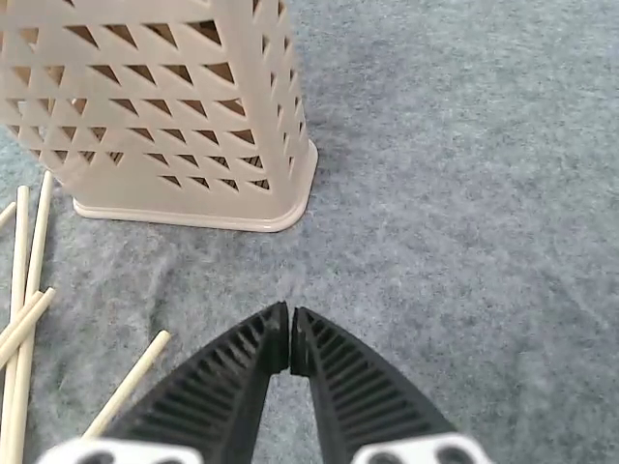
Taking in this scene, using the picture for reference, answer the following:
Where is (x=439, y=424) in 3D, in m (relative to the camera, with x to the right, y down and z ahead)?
(0.023, 0.037, 0.084)

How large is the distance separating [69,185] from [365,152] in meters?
0.16

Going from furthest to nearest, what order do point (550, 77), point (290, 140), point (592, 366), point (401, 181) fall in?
point (550, 77), point (401, 181), point (290, 140), point (592, 366)

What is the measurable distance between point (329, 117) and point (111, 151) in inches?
5.17

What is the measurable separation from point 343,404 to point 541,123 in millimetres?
226

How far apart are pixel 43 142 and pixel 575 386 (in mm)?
251

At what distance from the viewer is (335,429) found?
0.08m

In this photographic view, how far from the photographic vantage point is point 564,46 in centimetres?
28.8

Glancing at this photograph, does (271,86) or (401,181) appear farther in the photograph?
(401,181)

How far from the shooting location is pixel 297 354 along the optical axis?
0.12 meters

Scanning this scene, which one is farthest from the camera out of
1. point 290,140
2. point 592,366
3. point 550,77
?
point 550,77

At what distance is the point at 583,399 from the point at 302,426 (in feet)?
0.36

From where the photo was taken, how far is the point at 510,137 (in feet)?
0.82

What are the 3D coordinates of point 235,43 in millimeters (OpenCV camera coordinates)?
(-29, -66, 151)

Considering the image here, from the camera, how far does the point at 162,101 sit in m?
0.17

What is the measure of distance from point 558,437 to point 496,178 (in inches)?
5.00

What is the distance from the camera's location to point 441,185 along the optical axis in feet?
0.77

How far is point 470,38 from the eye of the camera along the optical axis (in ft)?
1.00

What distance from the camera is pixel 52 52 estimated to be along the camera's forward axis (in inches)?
6.29

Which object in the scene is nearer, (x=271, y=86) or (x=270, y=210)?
(x=271, y=86)

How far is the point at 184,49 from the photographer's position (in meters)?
0.15

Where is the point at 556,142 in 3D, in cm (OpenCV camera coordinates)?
(13.1, -5.0, 24.3)

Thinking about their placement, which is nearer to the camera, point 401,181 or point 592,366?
point 592,366
